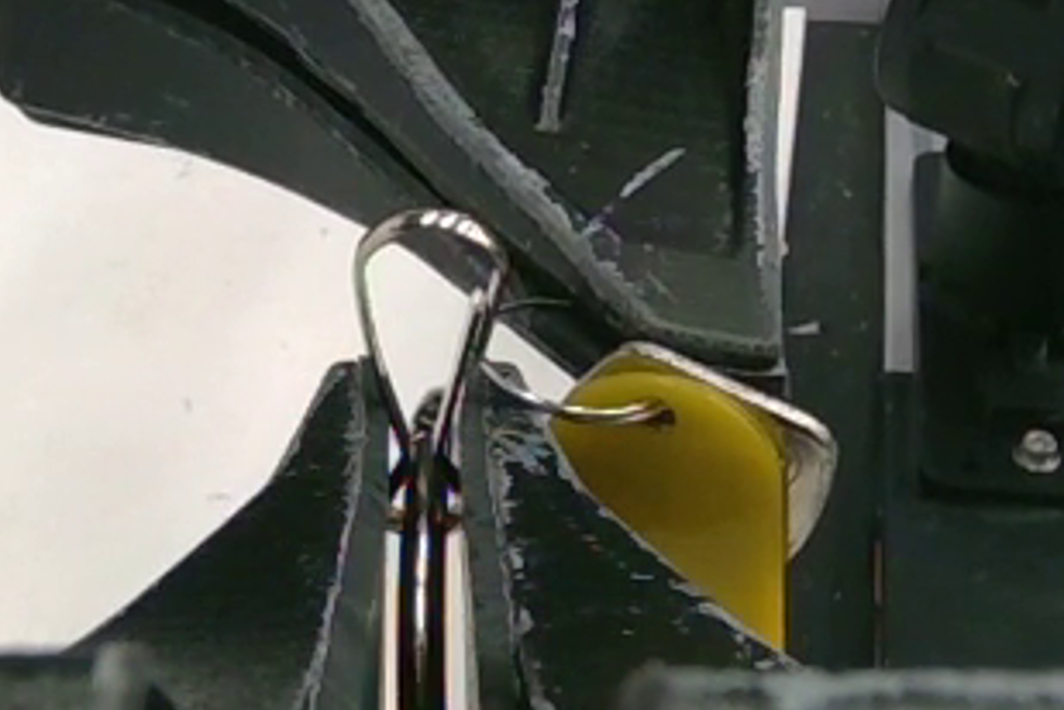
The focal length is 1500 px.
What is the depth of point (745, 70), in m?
0.169
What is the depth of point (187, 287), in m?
0.586
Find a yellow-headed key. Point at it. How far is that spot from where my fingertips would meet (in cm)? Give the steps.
Where the fingertips would meet: pixel (442, 400), depth ~ 14.9 cm
Yellow-headed key: pixel (693, 484), depth ~ 13.4 cm
Ahead = object depth - fingertip depth = 13.4 - 14.9 = -1.5 cm
Right of the fingertips ~ 2.3 cm
Down from the fingertips ~ 0.6 cm
Total distance = sqrt(ahead**2 + right**2 + down**2) = sqrt((-1.5)**2 + 2.3**2 + 0.6**2) = 2.8 cm
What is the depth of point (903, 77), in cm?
46.6
